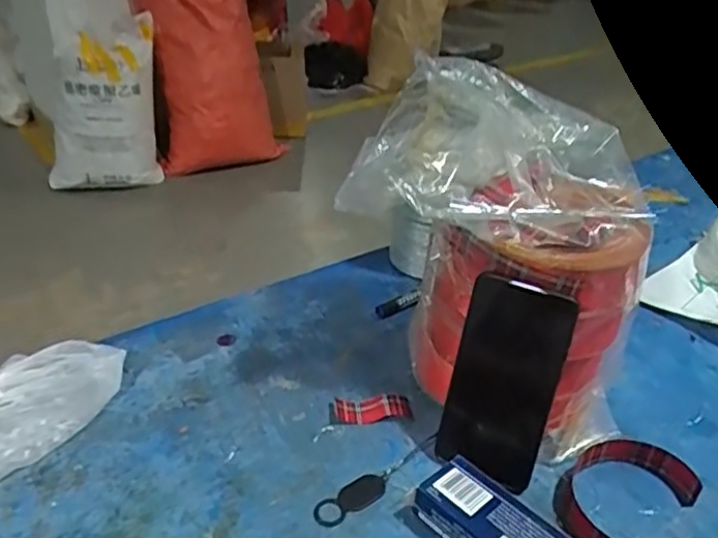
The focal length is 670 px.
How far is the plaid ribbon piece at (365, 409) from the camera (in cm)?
59.4
